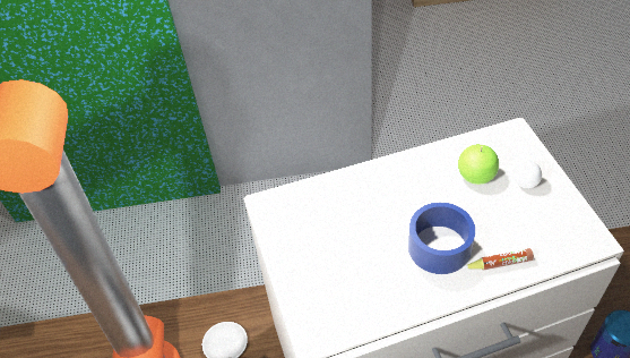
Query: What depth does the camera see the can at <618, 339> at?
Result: About 1.14 m.
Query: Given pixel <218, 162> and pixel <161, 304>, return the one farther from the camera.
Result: Pixel <218, 162>.
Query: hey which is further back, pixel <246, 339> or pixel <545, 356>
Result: Pixel <246, 339>.
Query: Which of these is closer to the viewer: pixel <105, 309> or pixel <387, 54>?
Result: Pixel <105, 309>.
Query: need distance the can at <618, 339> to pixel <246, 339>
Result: About 0.71 m.
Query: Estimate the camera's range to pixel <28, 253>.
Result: About 2.31 m.
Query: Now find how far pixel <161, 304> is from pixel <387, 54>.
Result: About 1.83 m.
